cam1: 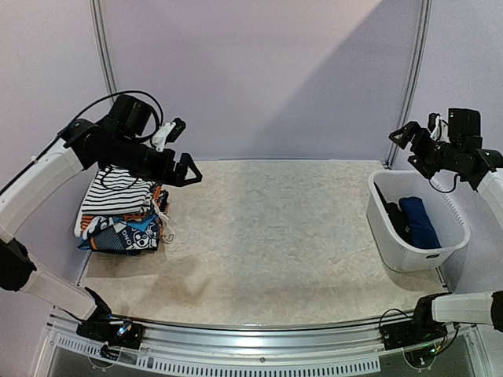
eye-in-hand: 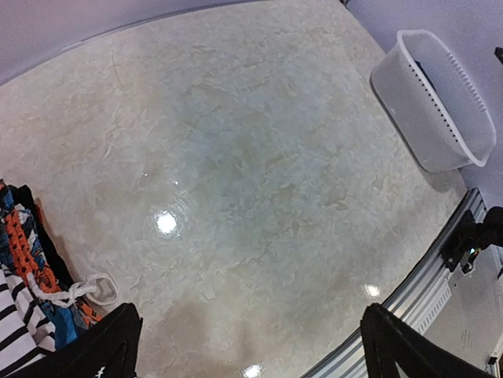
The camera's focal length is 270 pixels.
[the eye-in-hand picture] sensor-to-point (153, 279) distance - 336 mm
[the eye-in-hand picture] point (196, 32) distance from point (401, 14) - 594 mm
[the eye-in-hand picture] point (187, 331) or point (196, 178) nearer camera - Point (187, 331)
